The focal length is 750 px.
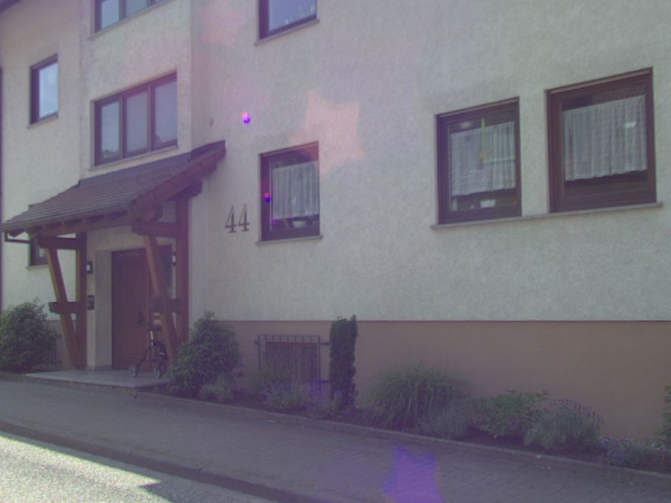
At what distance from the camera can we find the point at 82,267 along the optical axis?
41.9ft

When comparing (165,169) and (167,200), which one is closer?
(167,200)

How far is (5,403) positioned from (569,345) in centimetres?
748

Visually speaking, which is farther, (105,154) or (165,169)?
(105,154)

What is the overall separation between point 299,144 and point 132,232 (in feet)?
8.70

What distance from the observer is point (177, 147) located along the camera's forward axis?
11255 mm

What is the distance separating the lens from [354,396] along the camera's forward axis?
28.2ft

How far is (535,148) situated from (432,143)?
4.17 feet

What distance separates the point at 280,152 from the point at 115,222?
2524 millimetres

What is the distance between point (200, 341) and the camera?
975 cm

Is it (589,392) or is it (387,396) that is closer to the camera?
(589,392)

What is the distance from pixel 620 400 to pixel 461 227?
2.37 meters

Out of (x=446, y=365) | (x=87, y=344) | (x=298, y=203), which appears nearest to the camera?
(x=446, y=365)

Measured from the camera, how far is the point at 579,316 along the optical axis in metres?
7.59

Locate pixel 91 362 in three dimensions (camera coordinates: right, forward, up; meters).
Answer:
(-4.23, 12.59, -1.86)

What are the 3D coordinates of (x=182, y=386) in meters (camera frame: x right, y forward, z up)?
(-2.02, 9.66, -1.73)

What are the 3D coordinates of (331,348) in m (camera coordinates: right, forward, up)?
(-0.07, 9.62, -1.22)

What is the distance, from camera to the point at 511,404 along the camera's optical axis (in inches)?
311

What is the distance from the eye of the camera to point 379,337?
360 inches

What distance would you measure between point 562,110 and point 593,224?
4.20ft

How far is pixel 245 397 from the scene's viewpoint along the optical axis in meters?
9.98

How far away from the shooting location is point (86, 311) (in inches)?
501

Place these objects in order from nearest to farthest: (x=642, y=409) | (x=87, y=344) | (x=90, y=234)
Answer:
1. (x=642, y=409)
2. (x=90, y=234)
3. (x=87, y=344)
